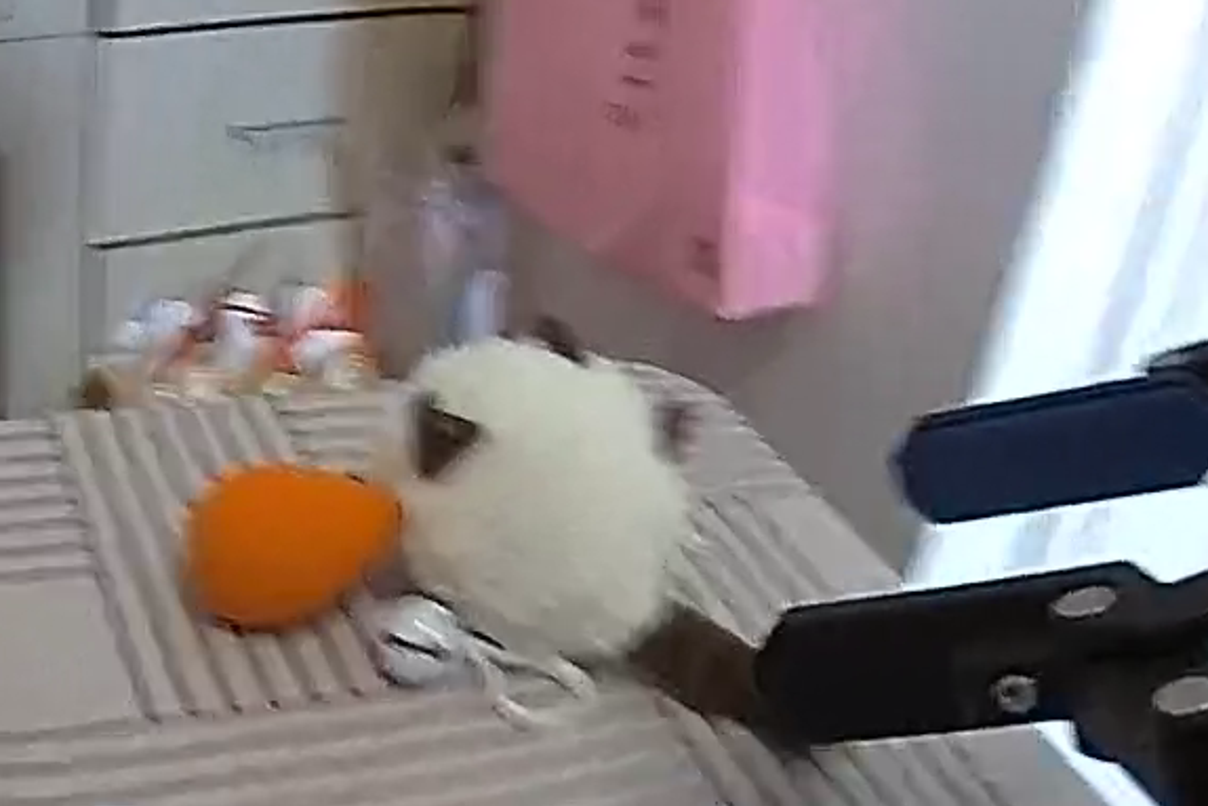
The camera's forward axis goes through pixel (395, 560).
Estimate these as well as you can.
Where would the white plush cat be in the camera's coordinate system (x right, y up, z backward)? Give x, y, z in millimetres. (34, -9, -363)
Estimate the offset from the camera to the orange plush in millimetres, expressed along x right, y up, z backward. (-27, -15, -369)
